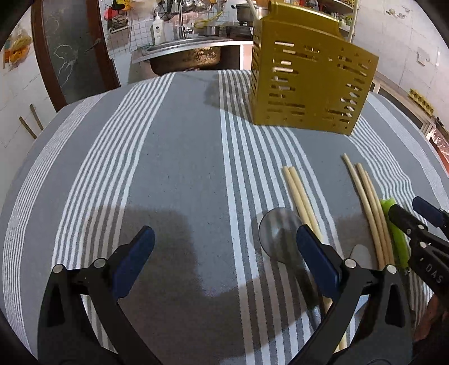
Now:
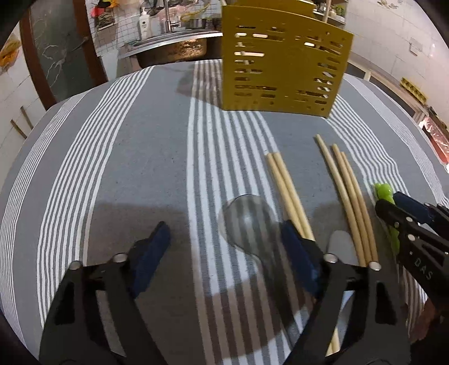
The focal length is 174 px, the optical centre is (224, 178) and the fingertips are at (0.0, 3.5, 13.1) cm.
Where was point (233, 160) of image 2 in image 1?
[271, 177]
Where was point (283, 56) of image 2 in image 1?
[316, 75]
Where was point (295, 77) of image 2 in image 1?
[325, 96]
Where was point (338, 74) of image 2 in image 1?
[362, 94]
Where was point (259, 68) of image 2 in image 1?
[293, 85]
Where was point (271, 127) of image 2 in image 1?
[302, 144]
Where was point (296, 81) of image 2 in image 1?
[325, 100]
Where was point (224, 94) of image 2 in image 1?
[254, 108]
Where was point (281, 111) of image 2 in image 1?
[308, 128]
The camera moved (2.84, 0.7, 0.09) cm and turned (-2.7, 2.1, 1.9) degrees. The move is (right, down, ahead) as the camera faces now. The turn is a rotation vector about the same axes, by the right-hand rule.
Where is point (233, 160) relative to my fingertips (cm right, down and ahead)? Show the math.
Match in image 1: (271, 177)
Lens distortion: small
Without the rotation = (271, 177) rotated by (2.7, -2.1, -1.9) degrees = (264, 167)
Parallax in x = 264 − 233 = 31 px
Pixels from centre = 264 − 224 = 40 px
Depth = (focal length × move right − pixels from centre × move ahead) ÷ parallax = (174 × 2.84 − 40 × 0.09) ÷ 31 = (494.16 − 3.6) ÷ 31 = 490.56 ÷ 31 = 15.8 cm
Right of the camera = (x − centre x) × depth ÷ focal length = (233 − 224) × 15.8 ÷ 174 = 0.8 cm
Down from the camera = (y − centre y) × depth ÷ focal length = (160 − 178) × 15.8 ÷ 174 = -1.6 cm
From the fingertips = (right, down, depth) − fingertips = (0.8, -1.6, 15.8) − (0.0, 3.5, 13.1) = (0.8, -5.1, 2.7) cm
Would closing now pinch that exact spot? no
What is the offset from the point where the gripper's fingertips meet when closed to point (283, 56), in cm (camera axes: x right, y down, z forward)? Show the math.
Match in image 1: (316, 75)
Lens distortion: too large to triangulate
Estimated depth ≈ 14.0 cm
Right of the camera ≈ 6.2 cm
Down from the camera ≈ -12.8 cm
From the fingertips = (right, down, depth) − fingertips = (6.2, -12.8, 14.0) − (0.0, 3.5, 13.1) = (6.2, -16.3, 0.9) cm
Would closing now pinch that exact spot? no
